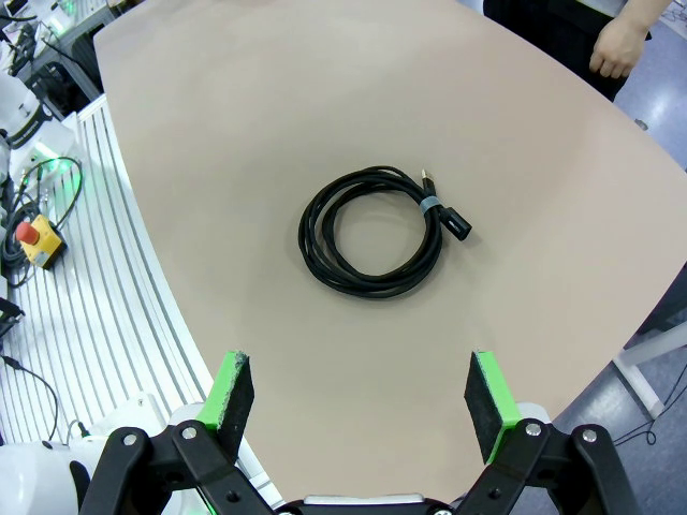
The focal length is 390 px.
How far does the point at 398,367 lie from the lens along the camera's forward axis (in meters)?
0.325

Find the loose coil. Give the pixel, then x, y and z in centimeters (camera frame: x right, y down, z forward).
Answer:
[315,231], at (-2.9, -3.3, 37.2)

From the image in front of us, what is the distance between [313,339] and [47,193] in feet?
2.645

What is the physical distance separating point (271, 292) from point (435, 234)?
0.165 meters

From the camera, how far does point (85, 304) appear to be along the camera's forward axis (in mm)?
578

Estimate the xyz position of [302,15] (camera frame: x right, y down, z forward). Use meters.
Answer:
(-0.074, -0.432, 0.571)

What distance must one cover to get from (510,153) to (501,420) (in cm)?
37.1

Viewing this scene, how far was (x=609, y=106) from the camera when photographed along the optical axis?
0.406m

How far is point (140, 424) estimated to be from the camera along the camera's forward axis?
18.26 inches

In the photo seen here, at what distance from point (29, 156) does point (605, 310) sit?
108.7 cm

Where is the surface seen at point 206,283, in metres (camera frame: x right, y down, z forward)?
(-0.143, 0.018, 0.385)

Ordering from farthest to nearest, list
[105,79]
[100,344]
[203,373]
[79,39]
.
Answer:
[79,39], [105,79], [100,344], [203,373]

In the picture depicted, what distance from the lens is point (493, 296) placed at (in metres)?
0.338

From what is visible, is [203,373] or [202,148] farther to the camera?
[203,373]

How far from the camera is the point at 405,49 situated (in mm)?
490

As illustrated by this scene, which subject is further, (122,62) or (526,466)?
(122,62)

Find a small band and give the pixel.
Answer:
[429, 204]

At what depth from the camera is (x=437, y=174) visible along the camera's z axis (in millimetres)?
397

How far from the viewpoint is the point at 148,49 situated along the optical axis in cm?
62.1
